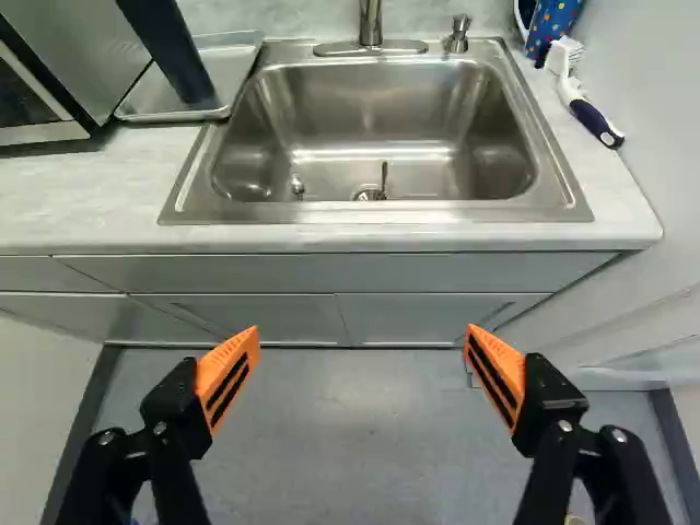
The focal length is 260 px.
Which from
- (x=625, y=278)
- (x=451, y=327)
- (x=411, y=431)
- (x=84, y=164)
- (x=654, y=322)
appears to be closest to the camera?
(x=654, y=322)

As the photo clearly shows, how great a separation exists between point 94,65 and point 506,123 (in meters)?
0.736

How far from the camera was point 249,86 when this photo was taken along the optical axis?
1.832 feet

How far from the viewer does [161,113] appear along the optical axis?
0.496 metres

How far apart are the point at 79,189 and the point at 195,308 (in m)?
0.327

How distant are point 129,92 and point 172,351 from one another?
104.8cm

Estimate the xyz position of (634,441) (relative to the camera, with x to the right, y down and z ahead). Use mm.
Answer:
(104, 63, 95)

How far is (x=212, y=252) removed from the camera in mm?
397

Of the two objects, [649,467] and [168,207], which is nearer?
[649,467]

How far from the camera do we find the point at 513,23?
61.0 cm

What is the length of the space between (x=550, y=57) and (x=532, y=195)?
0.383 meters

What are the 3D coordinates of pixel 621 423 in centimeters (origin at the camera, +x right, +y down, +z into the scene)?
(104.8, 60.3, 101.7)

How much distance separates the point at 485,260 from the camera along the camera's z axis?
41.7cm

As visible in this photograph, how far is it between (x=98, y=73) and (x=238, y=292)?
43.9 cm

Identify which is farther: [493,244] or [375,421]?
[375,421]

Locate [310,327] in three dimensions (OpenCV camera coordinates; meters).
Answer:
(-0.154, 0.168, 0.811)

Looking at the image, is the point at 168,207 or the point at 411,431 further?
the point at 411,431

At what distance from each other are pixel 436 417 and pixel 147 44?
132.5cm

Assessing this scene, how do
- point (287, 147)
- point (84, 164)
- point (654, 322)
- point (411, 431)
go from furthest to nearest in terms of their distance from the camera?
point (411, 431) → point (287, 147) → point (84, 164) → point (654, 322)

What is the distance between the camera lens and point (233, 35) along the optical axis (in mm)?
623

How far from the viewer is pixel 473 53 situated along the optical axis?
58.7 centimetres

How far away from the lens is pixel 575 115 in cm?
46.9

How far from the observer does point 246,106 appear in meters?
0.543
